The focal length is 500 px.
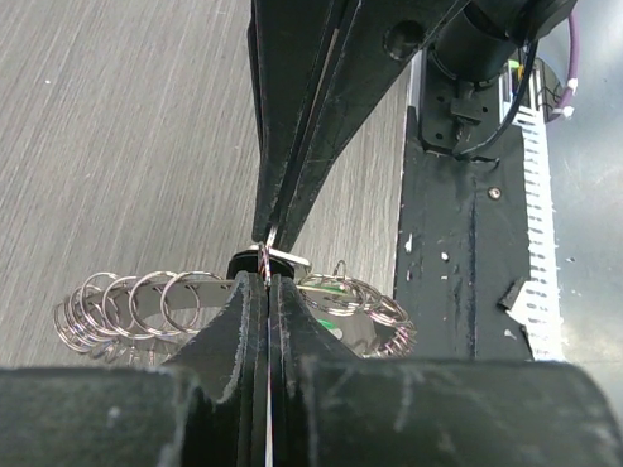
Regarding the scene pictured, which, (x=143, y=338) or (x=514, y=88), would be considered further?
(x=514, y=88)

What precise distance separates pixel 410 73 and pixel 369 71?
0.355m

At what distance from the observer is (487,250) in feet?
1.271

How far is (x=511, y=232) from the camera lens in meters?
0.398

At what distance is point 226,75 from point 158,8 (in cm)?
9.2

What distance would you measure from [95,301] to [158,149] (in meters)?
0.220

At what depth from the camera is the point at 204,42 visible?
0.414 meters

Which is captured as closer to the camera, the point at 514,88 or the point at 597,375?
the point at 597,375

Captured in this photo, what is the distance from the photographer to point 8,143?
0.341 m

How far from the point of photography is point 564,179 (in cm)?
43.2

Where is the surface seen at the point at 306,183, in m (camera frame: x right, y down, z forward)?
(-0.002, -0.014, 0.141)

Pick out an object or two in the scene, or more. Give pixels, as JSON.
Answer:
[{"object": "keyring", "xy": [132, 303]}]

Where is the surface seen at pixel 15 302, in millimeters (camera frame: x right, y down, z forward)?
(-187, 44, 301)

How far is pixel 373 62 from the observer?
11.4 centimetres

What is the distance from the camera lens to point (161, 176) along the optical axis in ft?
1.169

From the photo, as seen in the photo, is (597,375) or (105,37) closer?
(597,375)

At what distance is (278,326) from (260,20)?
0.067m

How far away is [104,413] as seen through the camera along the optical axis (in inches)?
1.24
